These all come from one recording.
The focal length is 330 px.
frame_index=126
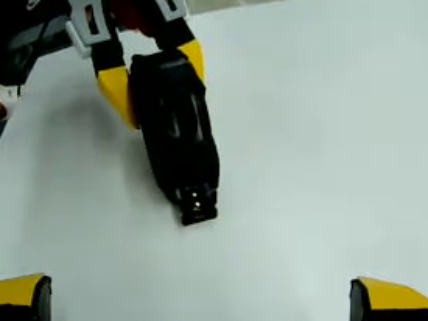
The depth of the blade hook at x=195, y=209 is 21.9 cm.
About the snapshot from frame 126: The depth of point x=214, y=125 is 30.1 cm.
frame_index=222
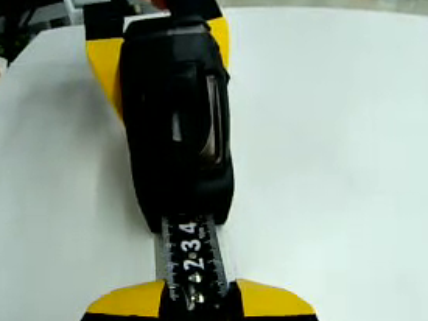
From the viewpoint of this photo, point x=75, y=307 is 13.1 cm away.
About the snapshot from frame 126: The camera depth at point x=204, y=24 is 50.0 cm.
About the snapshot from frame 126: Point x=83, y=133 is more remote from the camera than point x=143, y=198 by 7.2 cm.
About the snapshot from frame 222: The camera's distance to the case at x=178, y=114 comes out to 14.2 cm.
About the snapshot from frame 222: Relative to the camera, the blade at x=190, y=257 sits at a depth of 13.1 cm.
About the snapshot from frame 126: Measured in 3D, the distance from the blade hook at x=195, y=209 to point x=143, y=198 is 4.7 cm.
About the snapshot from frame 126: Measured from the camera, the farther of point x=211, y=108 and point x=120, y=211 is point x=211, y=108.
